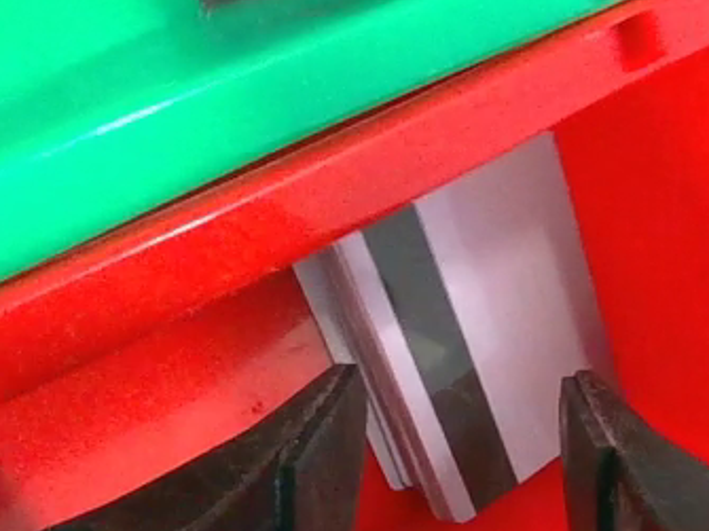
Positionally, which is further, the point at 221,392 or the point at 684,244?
the point at 221,392

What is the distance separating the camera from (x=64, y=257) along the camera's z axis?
3.39 inches

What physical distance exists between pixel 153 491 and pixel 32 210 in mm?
33

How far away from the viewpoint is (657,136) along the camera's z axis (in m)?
0.145

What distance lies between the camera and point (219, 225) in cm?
8.9

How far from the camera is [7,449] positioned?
0.527 feet

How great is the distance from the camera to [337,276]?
0.552 ft

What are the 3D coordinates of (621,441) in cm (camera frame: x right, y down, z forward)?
(3.3, 2.2, 9.9)

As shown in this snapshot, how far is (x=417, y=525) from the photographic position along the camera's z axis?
200mm

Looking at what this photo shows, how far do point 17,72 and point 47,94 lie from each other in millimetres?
22

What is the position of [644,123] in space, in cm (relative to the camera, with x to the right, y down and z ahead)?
(5.3, -2.6, 14.7)

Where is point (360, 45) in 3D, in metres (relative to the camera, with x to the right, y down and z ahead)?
(0.001, -0.024, 0.093)

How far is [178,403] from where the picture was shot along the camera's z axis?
0.564 ft

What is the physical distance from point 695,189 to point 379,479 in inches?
3.88

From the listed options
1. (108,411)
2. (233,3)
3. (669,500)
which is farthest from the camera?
(108,411)

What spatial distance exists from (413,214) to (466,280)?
1.9cm

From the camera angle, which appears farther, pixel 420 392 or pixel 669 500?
pixel 420 392

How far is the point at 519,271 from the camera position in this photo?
17.9 cm

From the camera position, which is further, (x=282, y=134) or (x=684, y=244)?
(x=684, y=244)

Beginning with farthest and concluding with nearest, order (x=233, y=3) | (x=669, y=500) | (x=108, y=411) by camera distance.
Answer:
1. (x=108, y=411)
2. (x=233, y=3)
3. (x=669, y=500)

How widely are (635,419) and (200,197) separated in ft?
0.208

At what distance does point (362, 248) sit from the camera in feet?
0.540

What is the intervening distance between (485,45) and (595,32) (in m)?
0.015
